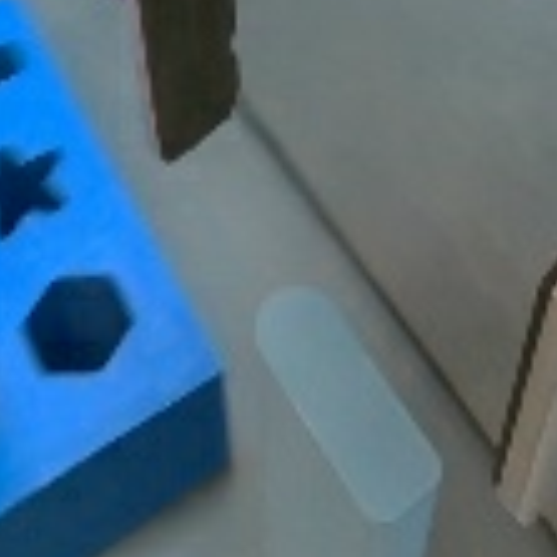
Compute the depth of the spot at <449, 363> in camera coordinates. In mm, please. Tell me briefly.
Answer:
It's 354 mm away.
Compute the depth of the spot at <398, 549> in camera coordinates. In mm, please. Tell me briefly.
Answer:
It's 167 mm away.
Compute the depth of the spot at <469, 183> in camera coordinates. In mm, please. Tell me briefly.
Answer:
It's 359 mm away.
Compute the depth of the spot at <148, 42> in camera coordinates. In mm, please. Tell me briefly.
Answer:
It's 141 mm away.
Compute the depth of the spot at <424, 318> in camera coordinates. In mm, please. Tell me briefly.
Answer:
It's 366 mm away.
